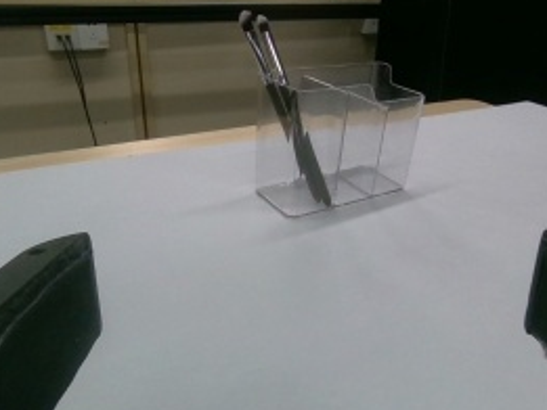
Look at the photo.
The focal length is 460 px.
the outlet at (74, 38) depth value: 50.9 inches
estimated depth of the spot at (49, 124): 53.9 inches
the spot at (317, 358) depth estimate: 9.0 inches
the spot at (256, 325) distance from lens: 9.8 inches
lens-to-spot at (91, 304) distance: 3.4 inches
